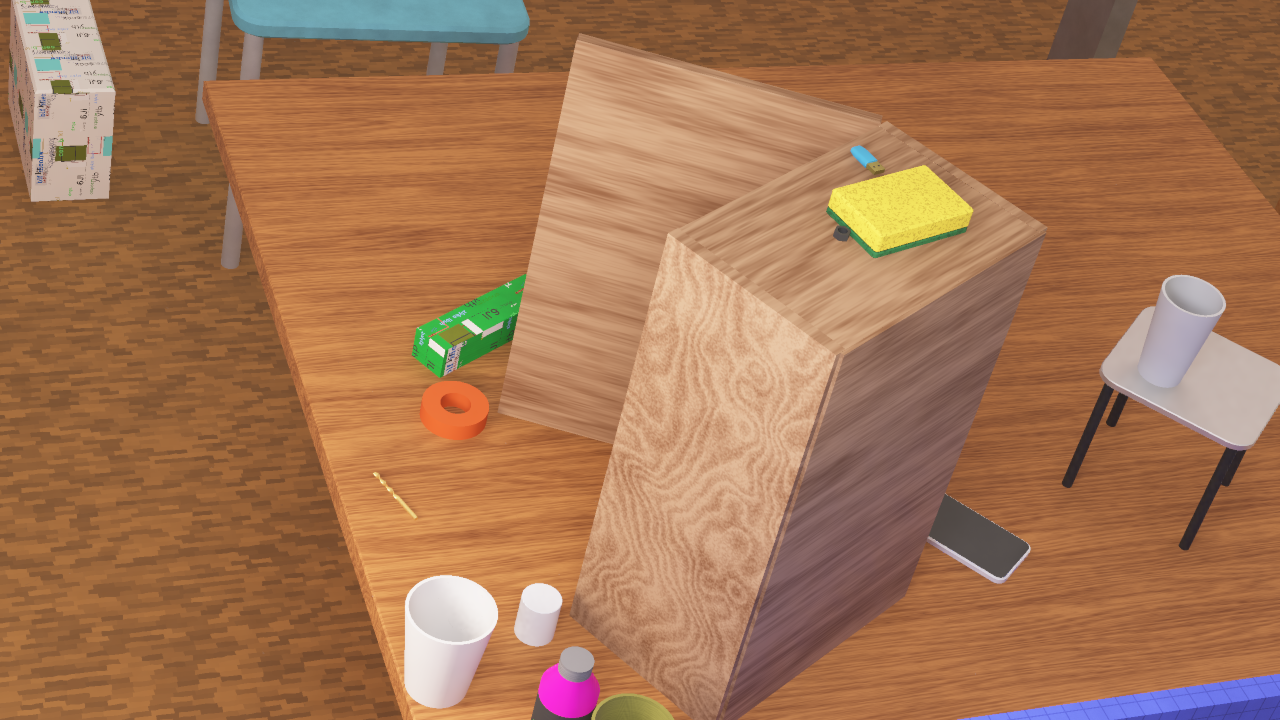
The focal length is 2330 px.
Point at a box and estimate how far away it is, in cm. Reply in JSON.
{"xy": [469, 329], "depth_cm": 245.4}
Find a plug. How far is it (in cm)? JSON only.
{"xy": [867, 160], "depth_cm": 205.7}
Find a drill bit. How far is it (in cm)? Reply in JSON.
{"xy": [396, 497], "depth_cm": 229.6}
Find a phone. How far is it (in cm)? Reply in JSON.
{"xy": [976, 541], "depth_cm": 240.6}
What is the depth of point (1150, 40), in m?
4.733
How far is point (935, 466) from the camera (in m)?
2.177
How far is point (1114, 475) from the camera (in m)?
2.543
